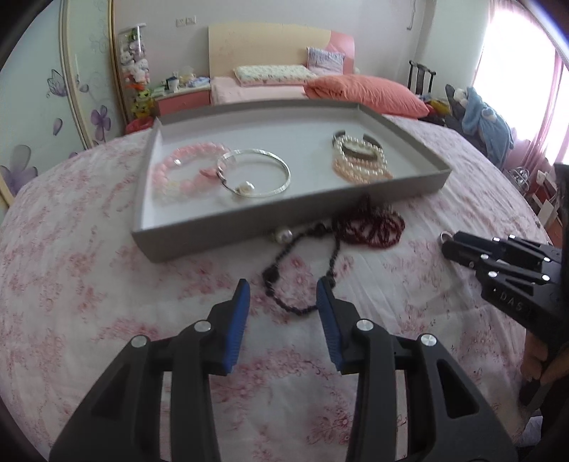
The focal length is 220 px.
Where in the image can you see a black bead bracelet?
(302,270)

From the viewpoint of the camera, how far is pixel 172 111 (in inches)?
56.23

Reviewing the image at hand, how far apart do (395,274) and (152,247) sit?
0.172m

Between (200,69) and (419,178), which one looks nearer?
(419,178)

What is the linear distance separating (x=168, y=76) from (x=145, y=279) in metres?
2.137

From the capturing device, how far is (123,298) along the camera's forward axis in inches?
4.58

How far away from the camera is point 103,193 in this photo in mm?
179

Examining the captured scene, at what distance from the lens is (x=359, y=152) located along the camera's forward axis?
0.769 ft

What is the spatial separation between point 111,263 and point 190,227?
84 mm

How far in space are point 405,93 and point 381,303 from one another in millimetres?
1460

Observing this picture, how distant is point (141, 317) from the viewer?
0.363ft

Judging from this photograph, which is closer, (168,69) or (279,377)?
(279,377)

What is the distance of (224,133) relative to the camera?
0.255 meters

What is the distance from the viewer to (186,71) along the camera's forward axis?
4.603 ft

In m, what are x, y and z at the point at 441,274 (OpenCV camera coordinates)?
(0.135, 0.036, 0.148)

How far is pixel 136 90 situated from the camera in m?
1.244

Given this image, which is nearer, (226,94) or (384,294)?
(384,294)

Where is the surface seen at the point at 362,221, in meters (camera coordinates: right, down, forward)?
(0.066, -0.009, 0.175)
